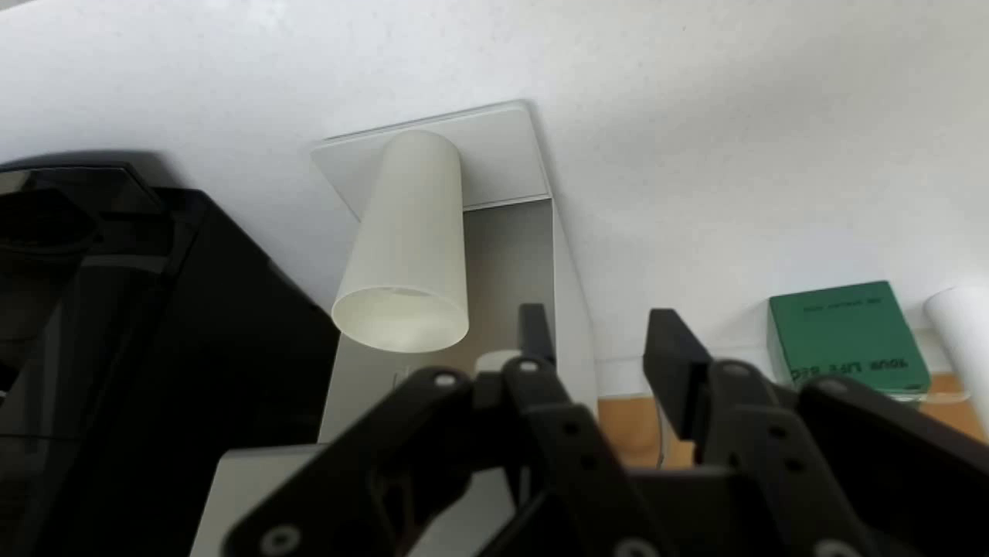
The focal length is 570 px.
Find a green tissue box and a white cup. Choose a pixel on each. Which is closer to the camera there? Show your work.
Green tissue box: at (851, 332), depth ≈ 57.0 cm
White cup: at (409, 233), depth ≈ 36.3 cm
Compare the depths: 36.3 < 57.0
Answer: white cup
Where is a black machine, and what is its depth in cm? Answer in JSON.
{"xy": [209, 372], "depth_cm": 49.5}
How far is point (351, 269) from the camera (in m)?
0.358
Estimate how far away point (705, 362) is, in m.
0.134
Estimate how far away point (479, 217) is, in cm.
48.9
